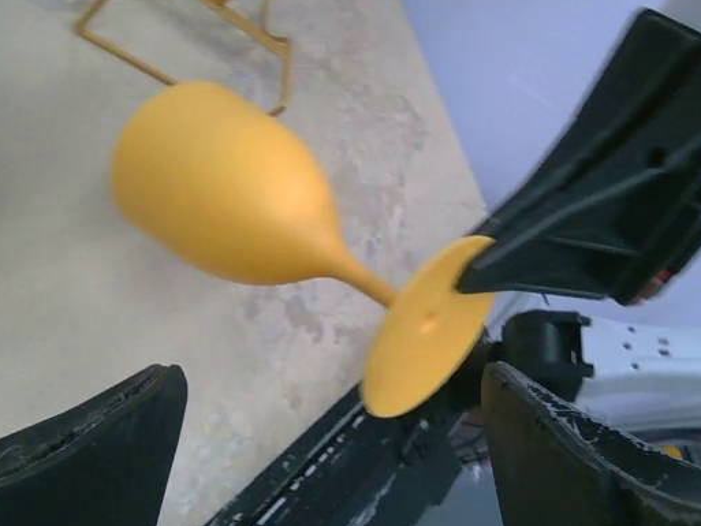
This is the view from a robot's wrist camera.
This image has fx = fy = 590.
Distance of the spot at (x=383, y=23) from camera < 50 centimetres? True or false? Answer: False.
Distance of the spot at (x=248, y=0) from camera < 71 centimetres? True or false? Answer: True.
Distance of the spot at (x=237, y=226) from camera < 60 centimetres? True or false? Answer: True.
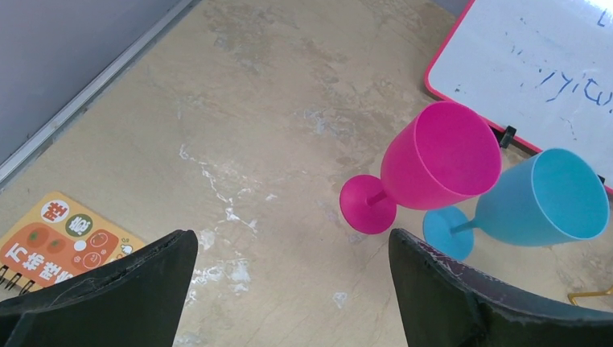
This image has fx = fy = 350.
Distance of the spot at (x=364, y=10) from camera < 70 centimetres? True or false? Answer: True.
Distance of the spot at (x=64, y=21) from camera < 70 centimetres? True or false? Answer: True.
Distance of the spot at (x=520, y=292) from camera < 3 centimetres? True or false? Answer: False.
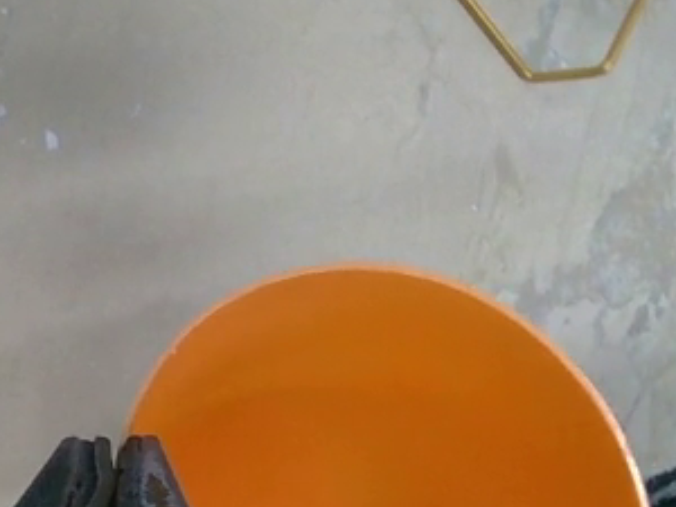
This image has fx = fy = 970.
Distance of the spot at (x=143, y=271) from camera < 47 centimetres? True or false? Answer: True.
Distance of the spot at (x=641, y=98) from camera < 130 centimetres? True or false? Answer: True.
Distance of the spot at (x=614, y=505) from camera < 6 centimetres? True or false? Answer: False.
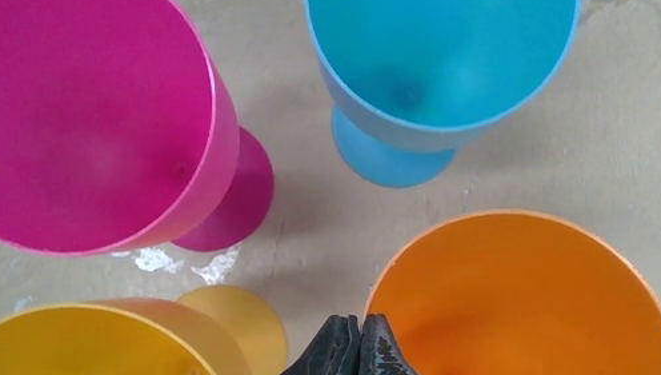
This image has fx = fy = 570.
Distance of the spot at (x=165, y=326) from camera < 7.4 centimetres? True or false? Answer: False.
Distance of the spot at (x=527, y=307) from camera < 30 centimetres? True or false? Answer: True.
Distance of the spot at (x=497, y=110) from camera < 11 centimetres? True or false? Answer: False.
